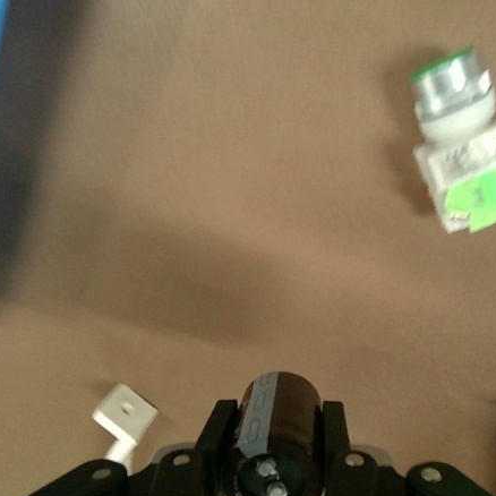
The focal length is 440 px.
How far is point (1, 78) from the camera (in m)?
0.180
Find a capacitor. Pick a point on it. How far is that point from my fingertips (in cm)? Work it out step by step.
Where the fingertips would meet: pixel (278, 442), depth ≈ 16.4 cm
Capacitor: pixel (273, 464), depth ≈ 12.9 cm
Forward = object depth - fingertip depth = 12.9 - 16.4 = -3.5 cm
Right of the fingertips ≈ 0.1 cm
Down from the fingertips ≈ -0.7 cm
Distance = √(forward² + right² + down²) = √((-3.5)² + 0.1² + (-0.7)²) = 3.6 cm
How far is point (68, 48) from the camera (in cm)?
17.5
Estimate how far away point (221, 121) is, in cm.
18.5
